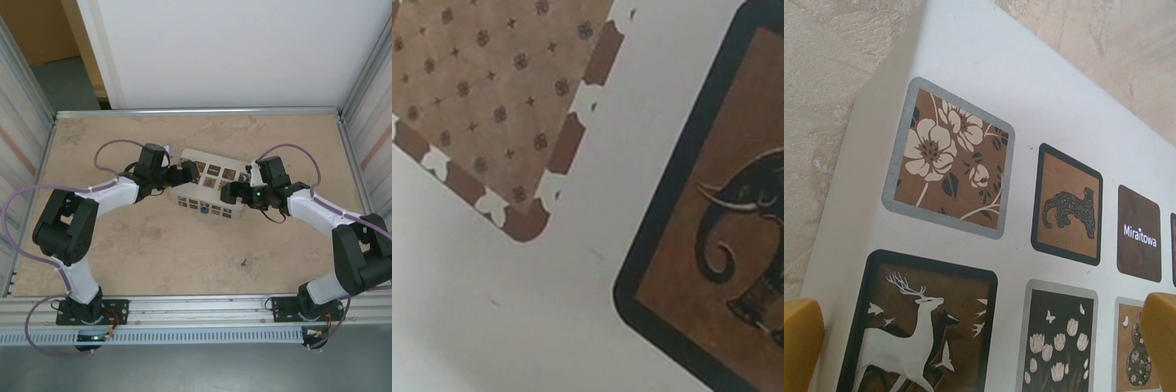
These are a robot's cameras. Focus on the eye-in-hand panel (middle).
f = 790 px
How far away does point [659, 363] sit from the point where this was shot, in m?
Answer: around 0.087 metres
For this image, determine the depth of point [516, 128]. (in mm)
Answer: around 96 millimetres
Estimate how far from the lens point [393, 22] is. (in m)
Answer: around 0.108 metres
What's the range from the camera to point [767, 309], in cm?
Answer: around 7.9 centimetres
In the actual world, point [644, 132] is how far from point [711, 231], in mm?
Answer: around 13 millimetres
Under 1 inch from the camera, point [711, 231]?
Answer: no
